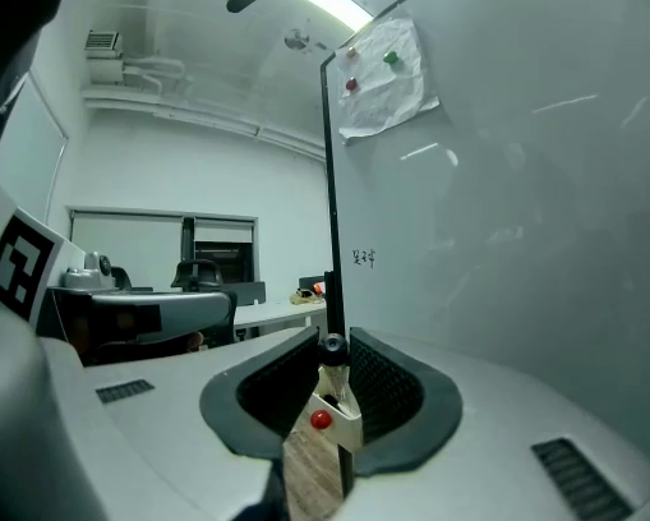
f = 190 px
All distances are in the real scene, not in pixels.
distance the spot at pixel column 319, row 176 to the spot at pixel column 319, row 152: 0.40 m.
the spot at pixel column 294, row 67 distance from lens: 1.68 m.
range to the spot at pixel column 364, row 155: 0.31 m.
the spot at pixel column 363, row 121 camera range: 0.30 m.
